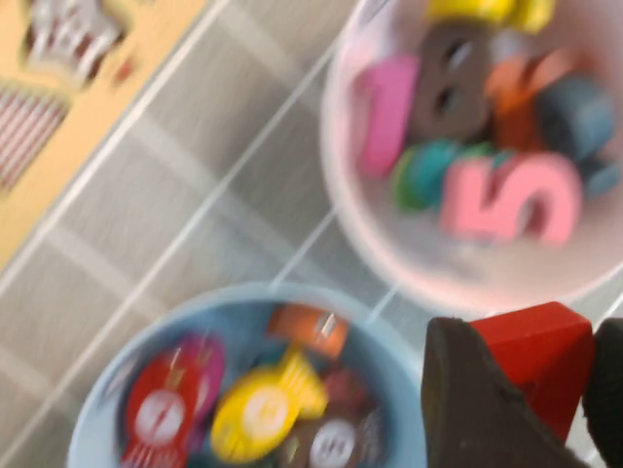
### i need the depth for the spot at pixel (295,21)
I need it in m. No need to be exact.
0.21

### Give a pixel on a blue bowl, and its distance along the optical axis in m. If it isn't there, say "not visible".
(244,303), 0.23 m

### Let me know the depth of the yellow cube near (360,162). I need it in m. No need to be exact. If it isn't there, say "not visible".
not visible

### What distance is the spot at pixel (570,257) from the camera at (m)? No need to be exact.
0.21

